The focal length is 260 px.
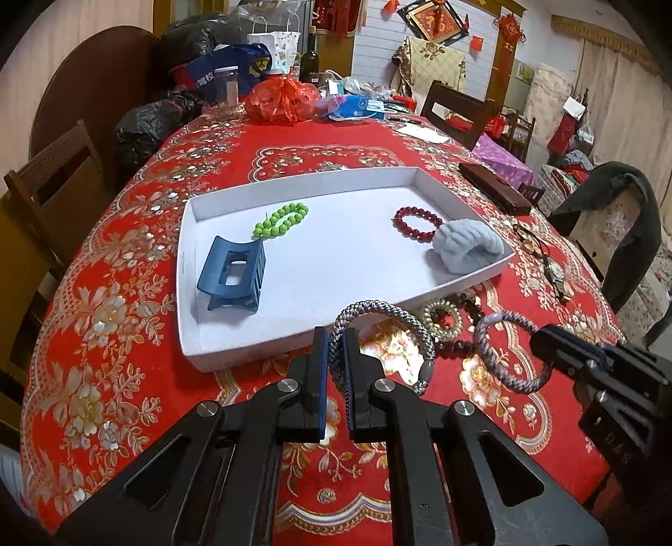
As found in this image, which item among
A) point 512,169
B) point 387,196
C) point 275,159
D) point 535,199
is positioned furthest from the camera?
point 512,169

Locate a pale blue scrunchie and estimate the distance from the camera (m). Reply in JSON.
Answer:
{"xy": [465, 250], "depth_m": 0.230}

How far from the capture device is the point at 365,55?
194.0 cm

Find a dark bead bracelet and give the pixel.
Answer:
[465, 303]

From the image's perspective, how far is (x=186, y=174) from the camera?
1.266 ft

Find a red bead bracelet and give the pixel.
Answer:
(415, 223)

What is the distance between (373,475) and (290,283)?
0.569ft

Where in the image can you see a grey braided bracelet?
(391, 312)

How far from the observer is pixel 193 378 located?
0.17m

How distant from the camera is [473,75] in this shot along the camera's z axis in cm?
205.8

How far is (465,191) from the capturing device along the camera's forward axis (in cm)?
40.5

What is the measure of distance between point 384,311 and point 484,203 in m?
0.37

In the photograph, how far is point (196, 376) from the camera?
168 millimetres

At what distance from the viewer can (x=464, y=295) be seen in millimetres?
230

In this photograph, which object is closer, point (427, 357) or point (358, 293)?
point (427, 357)

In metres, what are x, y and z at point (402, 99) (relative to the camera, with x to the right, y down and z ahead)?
(0.443, -1.099, 1.309)

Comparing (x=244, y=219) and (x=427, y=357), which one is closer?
(x=427, y=357)

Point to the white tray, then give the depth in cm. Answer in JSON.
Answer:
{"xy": [235, 357], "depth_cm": 16.6}

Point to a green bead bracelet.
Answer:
(282, 219)

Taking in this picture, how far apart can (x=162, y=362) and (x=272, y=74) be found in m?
0.92

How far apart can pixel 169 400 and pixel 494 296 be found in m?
0.32

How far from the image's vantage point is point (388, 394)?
0.238 feet

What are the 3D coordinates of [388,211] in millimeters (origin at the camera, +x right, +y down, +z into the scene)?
(74, -84, 326)
